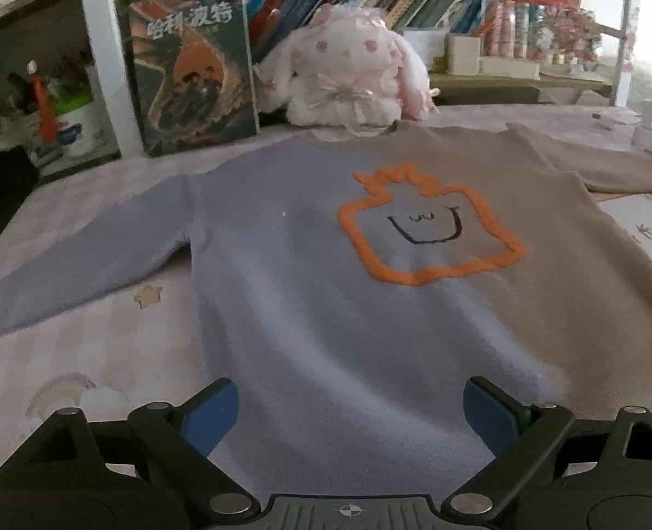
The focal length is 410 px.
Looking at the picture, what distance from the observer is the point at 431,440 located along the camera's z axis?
7.70 inches

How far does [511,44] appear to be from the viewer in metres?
0.64

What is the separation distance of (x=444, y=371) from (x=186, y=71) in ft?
1.61

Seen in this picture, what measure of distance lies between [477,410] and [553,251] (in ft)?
0.80

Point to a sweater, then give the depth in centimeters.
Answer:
(295, 289), 29.4 centimeters

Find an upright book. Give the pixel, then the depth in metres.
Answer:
[191, 69], 0.489 metres

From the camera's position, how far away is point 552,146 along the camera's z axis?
47.4 centimetres

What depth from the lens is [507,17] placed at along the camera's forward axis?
2.010ft

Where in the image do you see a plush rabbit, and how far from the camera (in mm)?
(345, 69), 497 mm

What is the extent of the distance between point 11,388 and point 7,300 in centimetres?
12.8

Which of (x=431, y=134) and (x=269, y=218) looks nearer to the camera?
(x=269, y=218)

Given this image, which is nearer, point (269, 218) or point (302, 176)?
point (269, 218)

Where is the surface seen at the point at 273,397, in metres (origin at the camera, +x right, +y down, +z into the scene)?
(-0.030, 0.074, 0.224)

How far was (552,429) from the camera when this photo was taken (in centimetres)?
7.7

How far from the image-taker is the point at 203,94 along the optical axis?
0.51 meters

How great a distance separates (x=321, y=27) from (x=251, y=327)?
41.4 cm

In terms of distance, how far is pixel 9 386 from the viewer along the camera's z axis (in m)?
0.25

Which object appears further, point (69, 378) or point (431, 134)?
point (431, 134)

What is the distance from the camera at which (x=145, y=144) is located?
541mm

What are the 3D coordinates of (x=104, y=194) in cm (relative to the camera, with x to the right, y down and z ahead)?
(-28.7, -9.3, 47.3)
